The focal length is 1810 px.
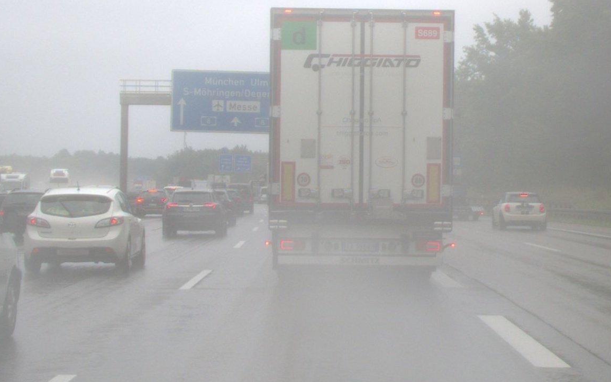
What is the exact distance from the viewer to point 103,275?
98.5ft

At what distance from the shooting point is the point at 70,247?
98.4ft

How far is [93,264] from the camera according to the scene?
98.5 ft

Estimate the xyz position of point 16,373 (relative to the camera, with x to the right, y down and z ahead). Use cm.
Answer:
(-221, 139, 1393)

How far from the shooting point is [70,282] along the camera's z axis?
3007 cm

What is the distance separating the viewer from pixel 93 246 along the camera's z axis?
98.1 feet

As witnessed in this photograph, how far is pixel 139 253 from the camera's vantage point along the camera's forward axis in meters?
30.2

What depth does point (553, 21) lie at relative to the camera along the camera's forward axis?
25.2 meters

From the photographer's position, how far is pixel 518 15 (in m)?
25.2

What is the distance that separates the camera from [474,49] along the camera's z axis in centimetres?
2524
